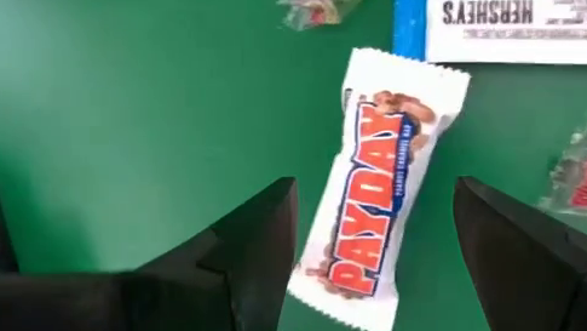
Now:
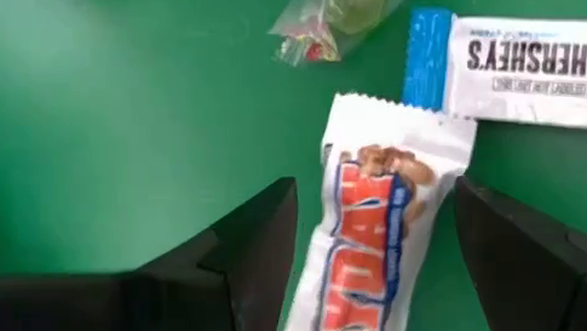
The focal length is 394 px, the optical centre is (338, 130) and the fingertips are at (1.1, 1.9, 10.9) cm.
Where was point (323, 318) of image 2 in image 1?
[341, 226]
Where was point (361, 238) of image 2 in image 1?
[375, 162]
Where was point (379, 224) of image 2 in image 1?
[390, 152]
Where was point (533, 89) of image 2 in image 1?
[494, 36]
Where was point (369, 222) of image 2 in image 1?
[382, 150]
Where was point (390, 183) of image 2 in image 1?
[400, 120]
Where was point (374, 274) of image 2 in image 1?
[384, 191]
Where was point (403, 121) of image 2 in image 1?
[411, 73]
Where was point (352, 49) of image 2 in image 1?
[349, 13]
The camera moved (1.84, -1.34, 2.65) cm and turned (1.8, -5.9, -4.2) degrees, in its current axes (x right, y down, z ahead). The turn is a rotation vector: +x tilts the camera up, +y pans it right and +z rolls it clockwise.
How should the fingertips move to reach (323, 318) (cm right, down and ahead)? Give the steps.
Match in image 1: (341, 226)
Lens distortion: small
Without the rotation = (341, 226) rotated by (-1.8, 5.9, 4.2) degrees = (374, 241)
Shift in y = 241 - 318 = -77 px
Pixels from centre = 241 - 130 = 111 px
Depth = (focal length × move down - pixels from centre × move ahead) / shift = (394 × (-1.34) - 111 × 2.65) / (-77) = (-527.96 - 294.15) / (-77) = -822.11 / (-77) = 10.7 cm
Right of the camera = (x - centre x) × depth / focal length = (323 - 338) × 10.7 / 394 = -0.4 cm
Down from the camera = (y - centre y) × depth / focal length = (318 - 130) × 10.7 / 394 = 5.1 cm
From the fingertips = (right, down, depth) - fingertips = (-0.4, 5.1, 10.7) - (1.1, 1.9, 10.9) = (-1.5, 3.2, -0.2) cm
Between the fingers? no
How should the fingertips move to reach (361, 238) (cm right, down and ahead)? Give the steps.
Match in image 1: (375, 162)
Lens distortion: small
Without the rotation = (375, 162) rotated by (-1.8, 5.9, 4.2) degrees = (414, 179)
Shift in y = 179 - 238 = -59 px
Pixels from centre = 179 - 130 = 49 px
Depth = (focal length × move down - pixels from centre × move ahead) / shift = (394 × (-1.34) - 49 × 2.65) / (-59) = (-527.96 - 129.85) / (-59) = -657.81 / (-59) = 11.1 cm
Right of the camera = (x - centre x) × depth / focal length = (361 - 338) × 11.1 / 394 = 0.6 cm
Down from the camera = (y - centre y) × depth / focal length = (238 - 130) × 11.1 / 394 = 3.0 cm
From the fingertips = (right, down, depth) - fingertips = (0.6, 3.0, 11.1) - (1.1, 1.9, 10.9) = (-0.5, 1.1, 0.2) cm
Between the fingers? maybe
